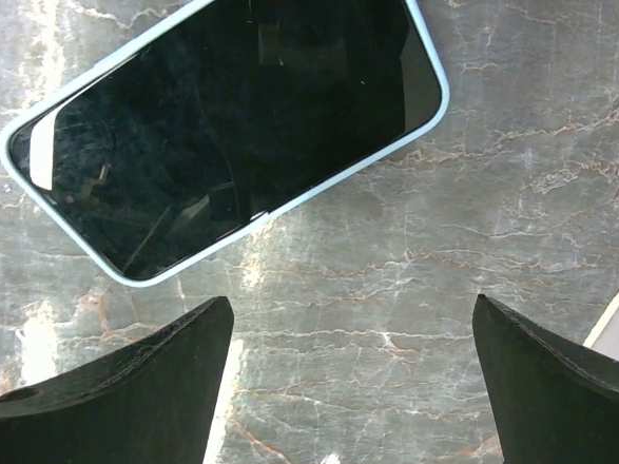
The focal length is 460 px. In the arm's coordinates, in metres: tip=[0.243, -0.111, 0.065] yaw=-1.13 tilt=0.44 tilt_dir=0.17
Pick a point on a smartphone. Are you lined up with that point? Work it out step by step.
Smartphone: at (265, 94)
Where the gripper would land: (336, 238)
Error right in the image ≈ -0.024 m
Error up in the image ≈ 0.062 m
Image right, in the arm's axes = (cos(yaw), sin(yaw)) = (cos(-1.13), sin(-1.13)) = (0.427, -0.904)
Image up, in the arm's axes = (-sin(yaw), cos(yaw)) = (0.904, 0.427)
Move = error right × image right + error up × image up = -0.024 × (0.427, -0.904) + 0.062 × (0.904, 0.427) = (0.046, 0.048) m
Goal = tip + move = (0.243, -0.111) + (0.046, 0.048) = (0.289, -0.063) m
Distance to move = √(0.046² + 0.048²) = 0.066 m
Lined up (within 0.02 m)? 0.066 ≥ 0.02, so no
